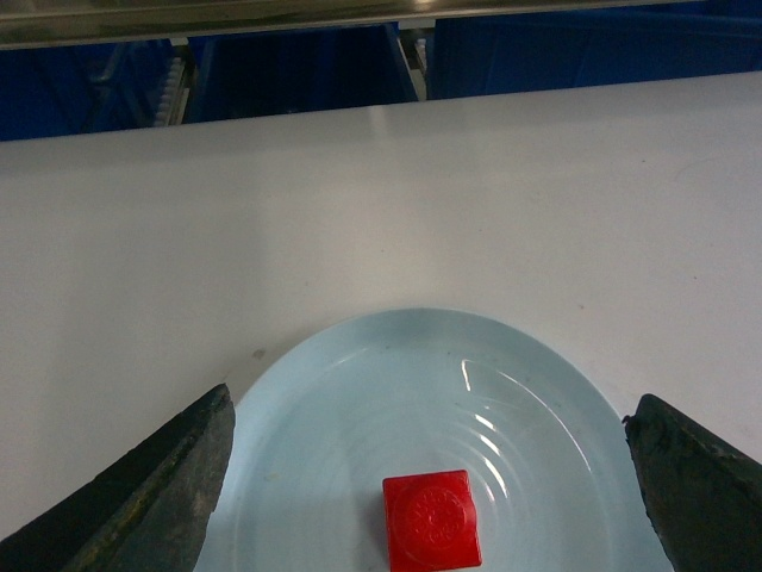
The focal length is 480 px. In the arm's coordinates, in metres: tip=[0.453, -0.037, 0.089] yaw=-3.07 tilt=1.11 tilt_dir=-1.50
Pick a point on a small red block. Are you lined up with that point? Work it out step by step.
Small red block: at (433, 521)
Going straight down, the gripper lands at: (414, 475)
Offset right in the picture ≈ 0.006 m
Offset up in the picture ≈ -0.013 m
Picture right, in the arm's axes = (cos(yaw), sin(yaw)) = (cos(-3.07), sin(-3.07)) = (-0.997, -0.072)
Picture up, in the arm's axes = (-sin(yaw), cos(yaw)) = (0.072, -0.997)
Move = offset right × picture right + offset up × picture up = 0.006 × (-0.997, -0.072) + (-0.013) × (0.072, -0.997) = (-0.007, 0.013) m
Target = tip + move = (0.453, -0.037) + (-0.007, 0.013) = (0.446, -0.024) m
Length of the move = √((-0.007)² + 0.013²) = 0.015 m
Lined up (within 0.02 m)? 0.015 < 0.02, so yes
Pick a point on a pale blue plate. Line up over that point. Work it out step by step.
Pale blue plate: at (358, 478)
Going straight down, the gripper lands at: (414, 475)
Offset right in the picture ≈ -0.021 m
Offset up in the picture ≈ 0.010 m
Picture right, in the arm's axes = (cos(yaw), sin(yaw)) = (cos(-3.07), sin(-3.07)) = (-0.997, -0.072)
Picture up, in the arm's axes = (-sin(yaw), cos(yaw)) = (0.072, -0.997)
Move = offset right × picture right + offset up × picture up = -0.021 × (-0.997, -0.072) + 0.010 × (0.072, -0.997) = (0.022, -0.008) m
Target = tip + move = (0.453, -0.037) + (0.022, -0.008) = (0.475, -0.045) m
Length of the move = √(0.022² + (-0.008)²) = 0.023 m
Lined up already (within 0.02 m)? 0.023 ≥ 0.02, so no
